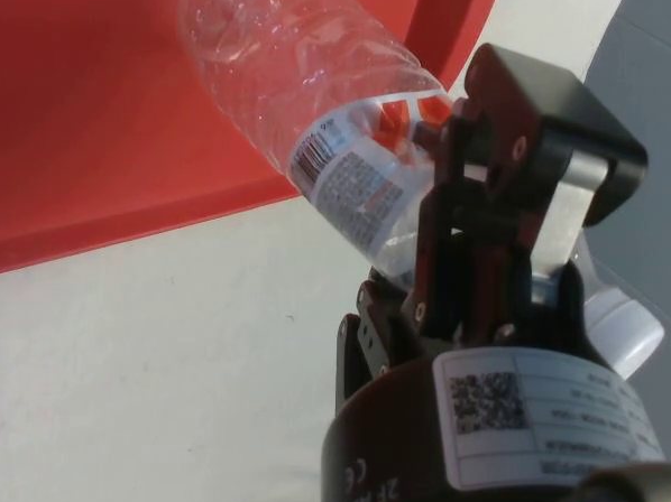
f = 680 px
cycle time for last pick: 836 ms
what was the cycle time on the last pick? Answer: The last pick took 836 ms.
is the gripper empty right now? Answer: No, it's holding a clear plastic bottle.
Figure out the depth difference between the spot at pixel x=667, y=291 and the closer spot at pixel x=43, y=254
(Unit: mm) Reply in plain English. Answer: Around 1040 mm, I think.
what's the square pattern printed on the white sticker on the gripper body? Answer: a black and white QR-style code
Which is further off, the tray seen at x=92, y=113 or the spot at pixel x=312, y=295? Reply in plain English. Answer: The spot at pixel x=312, y=295 sits farther back.
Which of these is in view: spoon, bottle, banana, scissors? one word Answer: Bottle
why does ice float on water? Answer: Ice is less dense than liquid water, so it floats.
